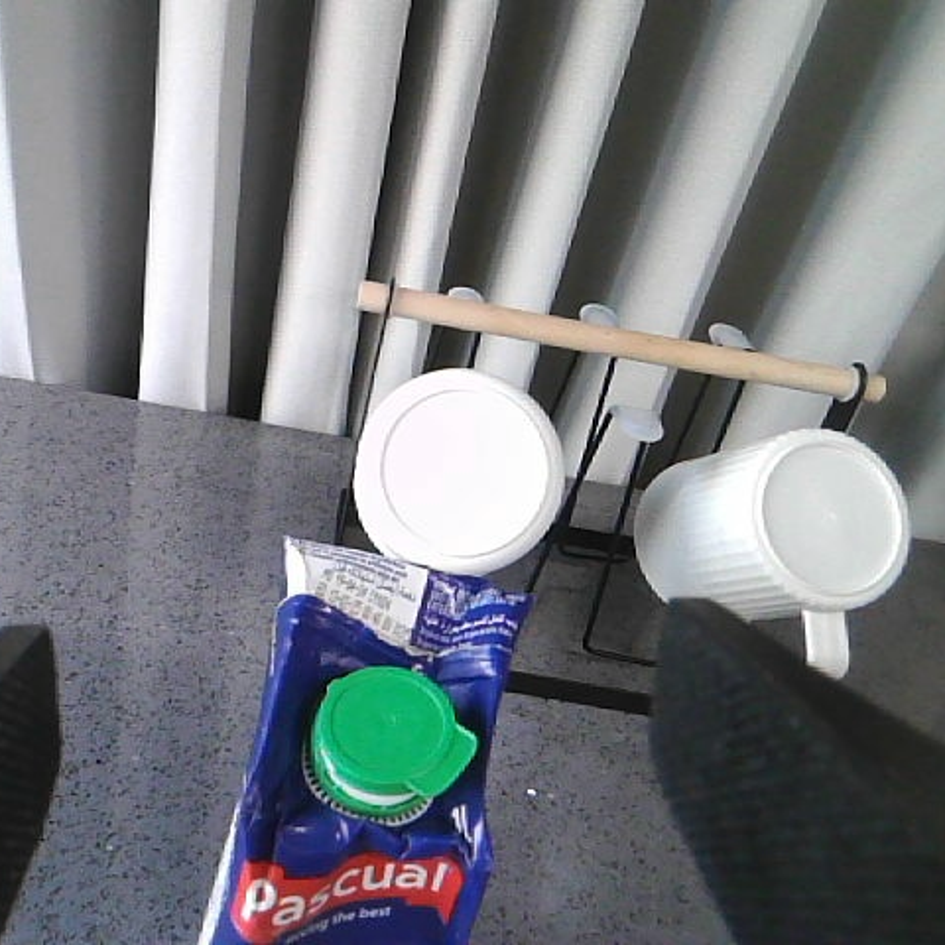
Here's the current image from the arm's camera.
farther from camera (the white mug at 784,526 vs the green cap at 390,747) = white mug
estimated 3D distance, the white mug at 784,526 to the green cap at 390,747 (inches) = 10
